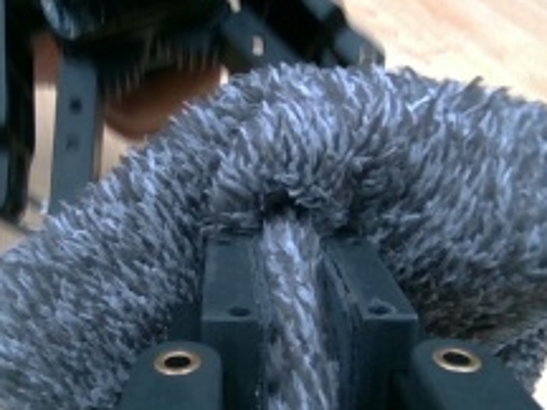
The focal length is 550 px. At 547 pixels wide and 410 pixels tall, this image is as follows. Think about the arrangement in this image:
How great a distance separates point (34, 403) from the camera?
8.7 cm

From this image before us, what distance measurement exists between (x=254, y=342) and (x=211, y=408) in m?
0.015

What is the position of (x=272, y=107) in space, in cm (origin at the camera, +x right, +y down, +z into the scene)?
(0.0, -1.7, 9.6)

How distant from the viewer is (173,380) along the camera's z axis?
0.210ft

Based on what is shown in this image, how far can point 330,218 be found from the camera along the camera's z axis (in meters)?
0.095

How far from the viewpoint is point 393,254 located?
0.314ft

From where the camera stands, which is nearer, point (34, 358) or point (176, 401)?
point (176, 401)

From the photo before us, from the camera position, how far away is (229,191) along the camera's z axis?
0.307ft

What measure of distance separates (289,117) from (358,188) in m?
0.017

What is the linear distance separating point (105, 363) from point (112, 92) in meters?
0.083

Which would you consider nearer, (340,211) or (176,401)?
(176,401)

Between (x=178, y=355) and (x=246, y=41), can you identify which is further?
(x=246, y=41)

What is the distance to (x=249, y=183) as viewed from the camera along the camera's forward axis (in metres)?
0.093

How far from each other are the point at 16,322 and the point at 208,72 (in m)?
0.116

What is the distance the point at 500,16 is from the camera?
491 mm

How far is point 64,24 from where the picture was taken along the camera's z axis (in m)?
0.132

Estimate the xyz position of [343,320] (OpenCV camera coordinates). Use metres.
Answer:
(0.010, 0.017, 0.081)

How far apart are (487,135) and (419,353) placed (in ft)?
0.149

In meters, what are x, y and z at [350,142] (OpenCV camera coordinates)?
(0.013, -0.010, 0.094)

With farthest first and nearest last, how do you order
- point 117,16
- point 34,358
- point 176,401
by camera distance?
point 117,16 > point 34,358 > point 176,401

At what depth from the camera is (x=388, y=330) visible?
7.4cm

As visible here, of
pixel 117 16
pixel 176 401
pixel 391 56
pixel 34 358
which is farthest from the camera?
pixel 391 56
